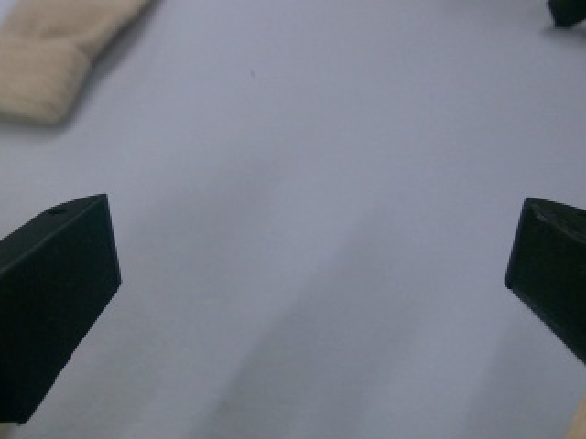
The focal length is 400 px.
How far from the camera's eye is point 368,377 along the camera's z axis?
0.488ft

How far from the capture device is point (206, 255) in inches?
7.04

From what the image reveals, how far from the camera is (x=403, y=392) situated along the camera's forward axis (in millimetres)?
145

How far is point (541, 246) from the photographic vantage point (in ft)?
0.248

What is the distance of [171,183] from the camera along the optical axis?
0.659 ft

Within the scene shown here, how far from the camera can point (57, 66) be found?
0.226 meters

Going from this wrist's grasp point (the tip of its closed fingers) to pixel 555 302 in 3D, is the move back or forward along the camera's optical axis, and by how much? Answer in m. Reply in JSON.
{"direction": "back", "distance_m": 0.035}

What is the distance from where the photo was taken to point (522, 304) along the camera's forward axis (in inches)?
6.35

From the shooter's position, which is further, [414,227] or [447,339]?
[414,227]

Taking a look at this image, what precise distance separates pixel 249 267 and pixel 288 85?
120mm

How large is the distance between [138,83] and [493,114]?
0.684ft

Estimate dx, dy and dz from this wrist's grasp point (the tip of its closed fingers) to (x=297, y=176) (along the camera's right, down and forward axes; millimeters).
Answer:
(-1, -17, 93)

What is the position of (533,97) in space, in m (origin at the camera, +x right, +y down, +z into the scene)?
(0.135, -0.068, 0.223)

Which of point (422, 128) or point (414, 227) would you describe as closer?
point (414, 227)

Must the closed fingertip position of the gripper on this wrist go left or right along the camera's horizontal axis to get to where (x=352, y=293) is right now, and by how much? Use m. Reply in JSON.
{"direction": "right", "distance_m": 0.022}

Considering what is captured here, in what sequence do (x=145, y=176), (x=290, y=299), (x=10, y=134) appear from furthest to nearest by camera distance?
1. (x=10, y=134)
2. (x=145, y=176)
3. (x=290, y=299)

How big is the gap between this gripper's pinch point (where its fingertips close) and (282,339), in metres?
0.072

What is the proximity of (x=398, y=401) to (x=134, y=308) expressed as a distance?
0.365ft

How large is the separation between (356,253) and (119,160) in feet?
0.439

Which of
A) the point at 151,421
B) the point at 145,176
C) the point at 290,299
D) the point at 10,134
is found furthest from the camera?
the point at 10,134

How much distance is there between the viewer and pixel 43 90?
0.218 meters

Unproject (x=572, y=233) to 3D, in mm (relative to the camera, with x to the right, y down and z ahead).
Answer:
(48, 2, 69)

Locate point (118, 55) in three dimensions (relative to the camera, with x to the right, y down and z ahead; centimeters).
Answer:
(-11.5, -10.8, 25.9)

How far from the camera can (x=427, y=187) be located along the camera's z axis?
0.194 m

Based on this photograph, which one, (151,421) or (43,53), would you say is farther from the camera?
(43,53)

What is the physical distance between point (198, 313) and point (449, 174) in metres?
0.136

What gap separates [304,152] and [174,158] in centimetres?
6.9
